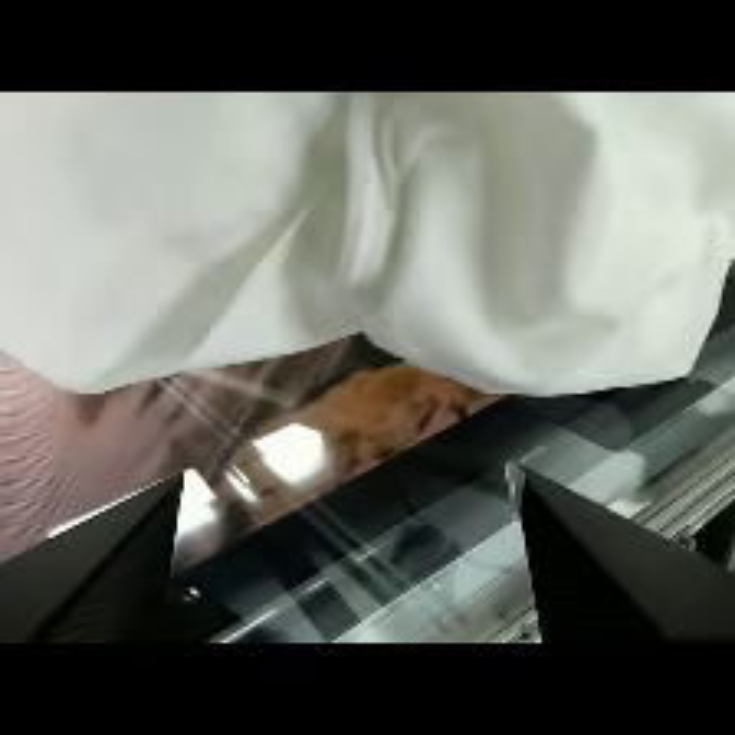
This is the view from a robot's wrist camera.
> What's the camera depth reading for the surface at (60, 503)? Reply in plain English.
That's 29.4 centimeters.
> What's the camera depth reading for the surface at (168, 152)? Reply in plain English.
That's 25.9 centimeters.
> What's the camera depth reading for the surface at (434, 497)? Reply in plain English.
That's 42.4 centimeters.
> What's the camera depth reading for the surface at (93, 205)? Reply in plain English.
That's 25.2 centimeters.
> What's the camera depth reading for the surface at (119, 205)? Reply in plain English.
That's 25.7 centimeters.
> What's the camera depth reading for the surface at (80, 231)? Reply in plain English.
That's 25.3 centimeters.
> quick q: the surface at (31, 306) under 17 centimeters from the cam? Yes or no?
No
